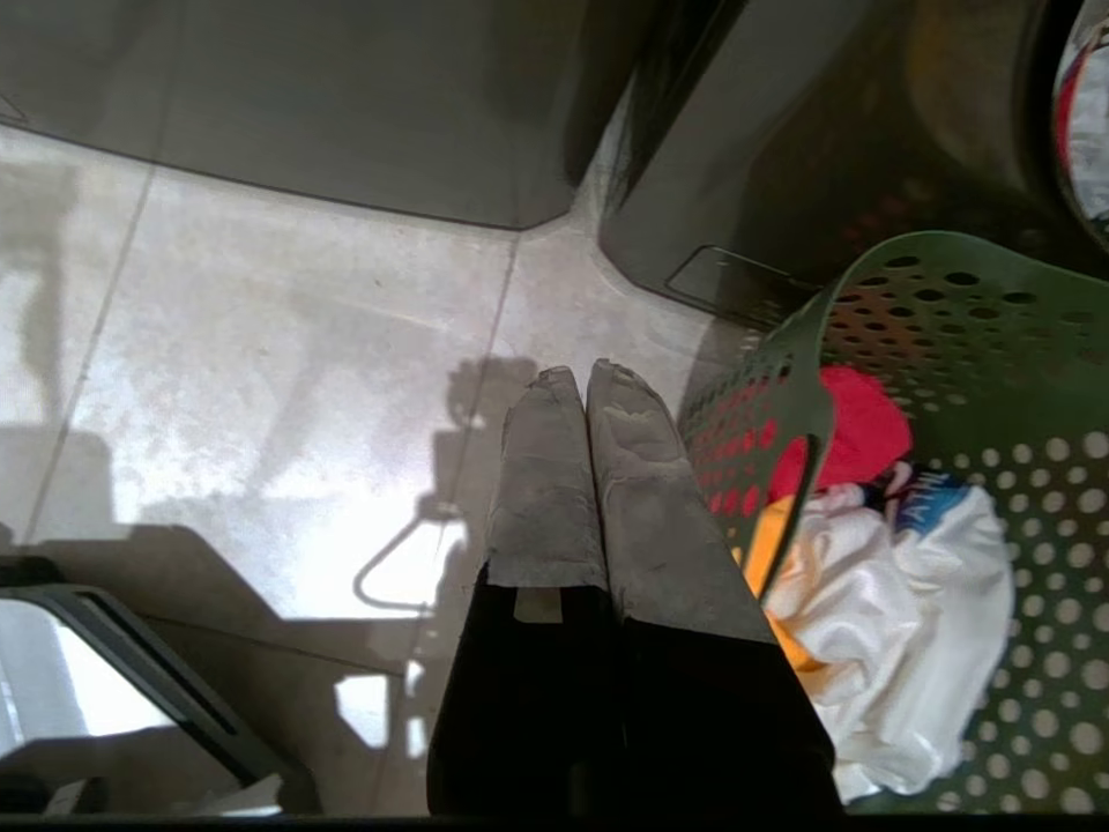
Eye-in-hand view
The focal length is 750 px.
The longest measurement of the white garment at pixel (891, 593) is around 8.3 in.
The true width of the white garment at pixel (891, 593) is 5.6 in.
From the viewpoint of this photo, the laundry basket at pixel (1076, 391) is 20.1 in away.
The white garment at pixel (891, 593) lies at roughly 21.2 in from the camera.
